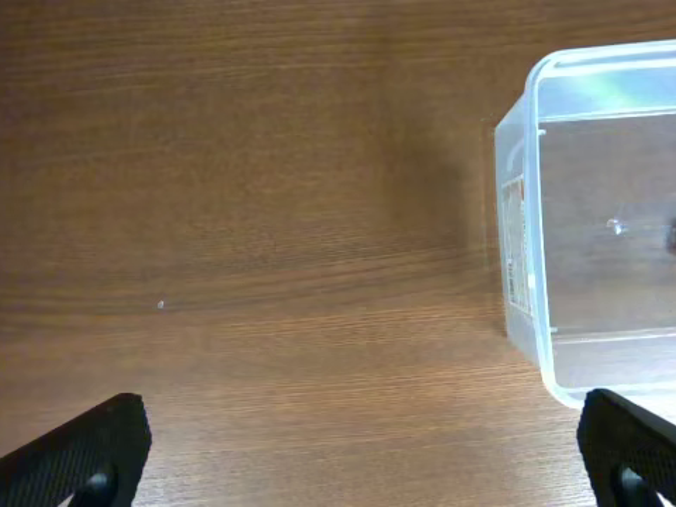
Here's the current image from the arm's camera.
From the look of it, the surface at x=631, y=180 is 316 mm from the camera.
The surface at x=135, y=48 has a depth from the camera of 332 mm.
Along the camera's viewing axis, the surface at x=293, y=154 is 328 mm out.
From the lens, the surface at x=352, y=440 is about 330 mm away.
The estimated distance from the surface at x=338, y=480 to the surface at x=631, y=180 is 304 mm.
From the look of it, the surface at x=137, y=351 is 337 mm from the camera.
